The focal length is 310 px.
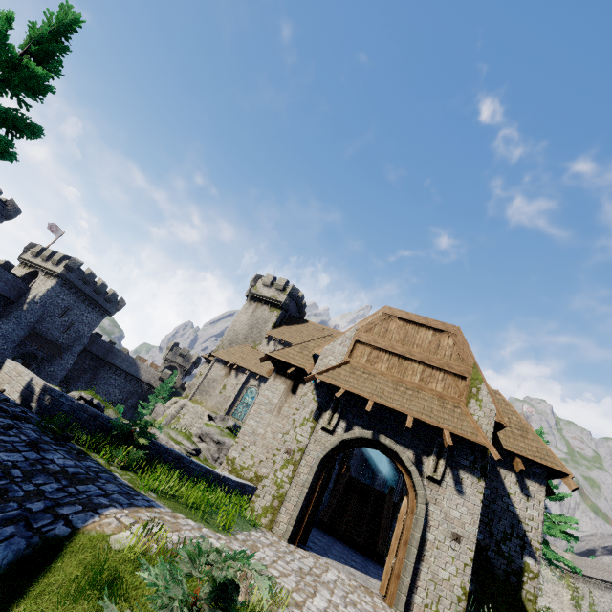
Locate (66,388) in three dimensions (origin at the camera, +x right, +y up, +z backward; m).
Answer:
(-38.77, -13.39, -49.53)

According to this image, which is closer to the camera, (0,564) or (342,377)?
(0,564)

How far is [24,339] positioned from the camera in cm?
3994

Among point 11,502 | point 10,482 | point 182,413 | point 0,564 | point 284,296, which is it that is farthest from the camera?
point 284,296

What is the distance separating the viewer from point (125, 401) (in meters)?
52.5

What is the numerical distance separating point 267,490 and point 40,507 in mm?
6802

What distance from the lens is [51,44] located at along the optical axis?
876 centimetres

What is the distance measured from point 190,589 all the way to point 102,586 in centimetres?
109

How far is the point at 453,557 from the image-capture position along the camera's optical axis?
27.7 ft

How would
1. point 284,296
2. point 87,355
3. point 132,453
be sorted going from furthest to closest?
point 87,355 > point 284,296 > point 132,453

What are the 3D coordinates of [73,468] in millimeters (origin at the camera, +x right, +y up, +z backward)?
(-4509, -3139, -5926)

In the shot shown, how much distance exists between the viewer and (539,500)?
36.8 feet

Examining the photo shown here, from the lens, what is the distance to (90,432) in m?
9.10

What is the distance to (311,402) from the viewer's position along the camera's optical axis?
37.3 ft

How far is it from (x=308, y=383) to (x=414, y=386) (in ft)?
12.8

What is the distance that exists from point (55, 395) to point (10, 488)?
5339 millimetres

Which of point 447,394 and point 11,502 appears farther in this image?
point 447,394

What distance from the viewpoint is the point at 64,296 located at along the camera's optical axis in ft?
144

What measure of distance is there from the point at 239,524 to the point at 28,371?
27.6 ft

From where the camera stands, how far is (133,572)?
13.4 ft

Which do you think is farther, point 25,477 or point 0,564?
point 25,477

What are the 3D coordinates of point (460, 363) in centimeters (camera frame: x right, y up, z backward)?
(578, -216, -1145)

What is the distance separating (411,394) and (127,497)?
871 cm
